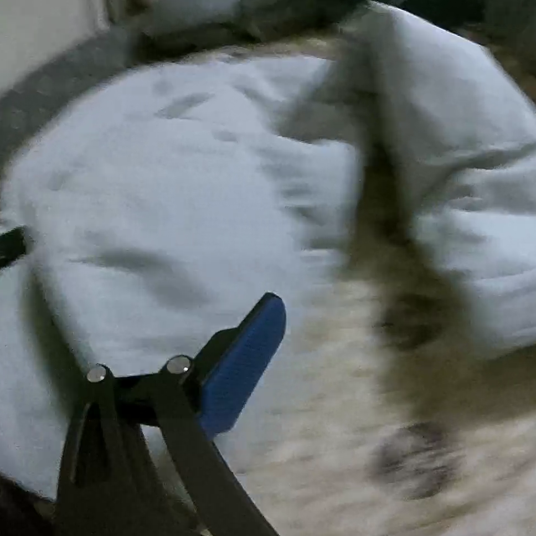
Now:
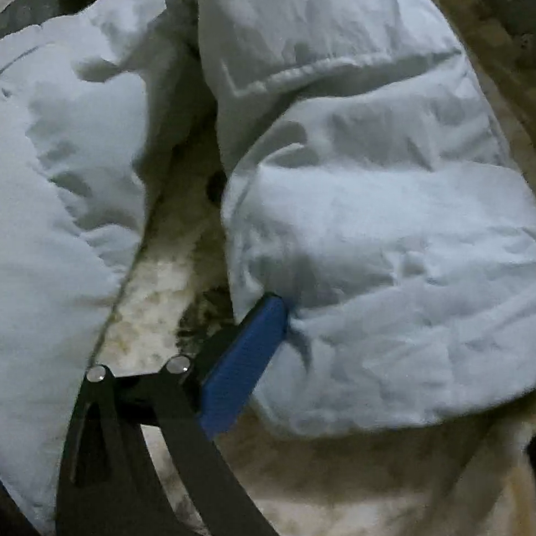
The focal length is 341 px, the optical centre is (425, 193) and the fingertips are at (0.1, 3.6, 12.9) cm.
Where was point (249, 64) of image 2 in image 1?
[434, 144]
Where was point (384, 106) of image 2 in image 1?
[518, 176]
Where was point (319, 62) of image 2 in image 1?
[481, 147]
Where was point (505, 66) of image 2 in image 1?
out of view
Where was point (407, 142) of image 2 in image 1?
[533, 198]
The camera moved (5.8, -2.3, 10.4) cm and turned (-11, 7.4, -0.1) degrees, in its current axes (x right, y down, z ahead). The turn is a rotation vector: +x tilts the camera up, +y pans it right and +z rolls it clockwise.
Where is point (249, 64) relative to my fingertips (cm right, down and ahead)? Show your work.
Match in image 1: (434, 144)
Lens distortion: too large to triangulate
Estimated depth: about 13.7 cm
Right of the camera: about -8.3 cm
Down from the camera: about -6.1 cm
Offset = (right, down, depth) - fingertips = (-8.3, -6.1, 13.7) - (0.1, 3.6, 12.9) = (-8.4, -9.7, 0.8) cm
Between the fingers? no
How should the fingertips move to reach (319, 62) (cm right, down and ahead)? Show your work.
Match in image 1: (481, 147)
Lens distortion: too large to triangulate
Estimated depth: about 13.9 cm
Right of the camera: about -4.7 cm
Down from the camera: about -5.9 cm
Offset = (right, down, depth) - fingertips = (-4.7, -5.9, 13.9) - (0.1, 3.6, 12.9) = (-4.8, -9.5, 1.0) cm
Between the fingers? no
